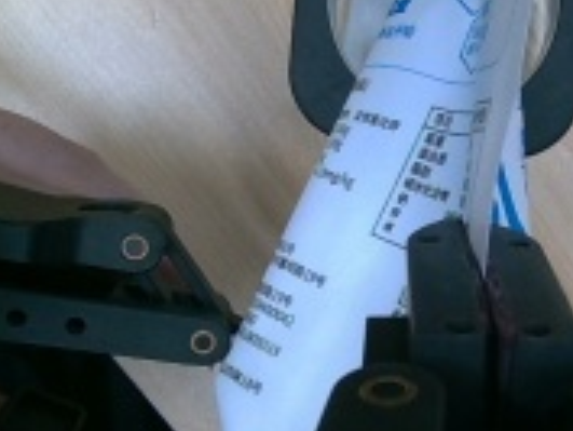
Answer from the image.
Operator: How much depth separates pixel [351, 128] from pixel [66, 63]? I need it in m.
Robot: 0.136 meters
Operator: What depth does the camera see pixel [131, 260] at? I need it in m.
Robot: 0.135 meters
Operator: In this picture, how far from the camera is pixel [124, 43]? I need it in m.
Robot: 0.275 meters
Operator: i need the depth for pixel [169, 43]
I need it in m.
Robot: 0.272 meters
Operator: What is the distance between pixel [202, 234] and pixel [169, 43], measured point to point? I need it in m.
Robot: 0.071 meters
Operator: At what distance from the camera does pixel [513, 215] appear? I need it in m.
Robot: 0.125 meters
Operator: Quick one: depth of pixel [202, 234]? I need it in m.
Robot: 0.274 meters
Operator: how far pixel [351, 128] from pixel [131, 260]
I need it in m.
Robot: 0.050 meters
